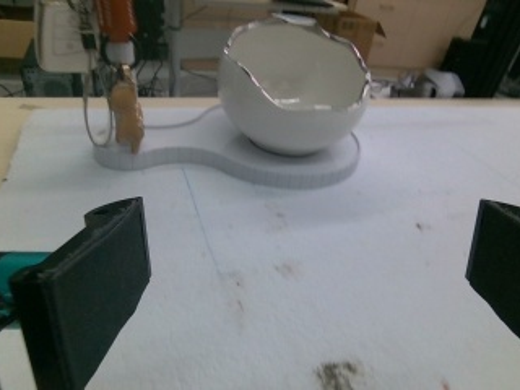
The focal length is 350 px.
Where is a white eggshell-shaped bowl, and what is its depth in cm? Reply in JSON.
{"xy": [293, 72], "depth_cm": 35.8}
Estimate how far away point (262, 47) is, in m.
0.328
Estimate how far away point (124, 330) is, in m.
0.175
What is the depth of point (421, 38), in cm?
305.2
